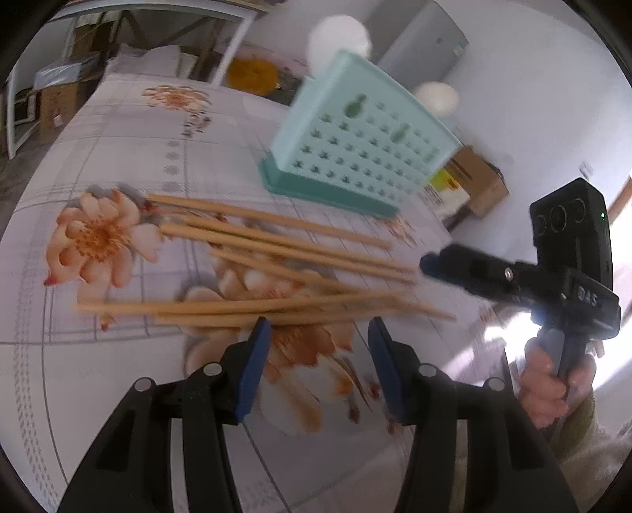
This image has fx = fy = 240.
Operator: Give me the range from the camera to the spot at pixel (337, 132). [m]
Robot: Looks like 0.181 m.
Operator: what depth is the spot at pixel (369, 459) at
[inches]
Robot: 4.0 in or so.
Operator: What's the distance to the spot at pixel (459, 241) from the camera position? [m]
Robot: 1.439 m or so.
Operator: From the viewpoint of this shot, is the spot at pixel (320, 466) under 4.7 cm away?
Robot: No
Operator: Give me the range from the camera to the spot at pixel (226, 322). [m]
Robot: About 0.116 m.
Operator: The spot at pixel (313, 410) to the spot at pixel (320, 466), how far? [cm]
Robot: I get 3.1 cm.
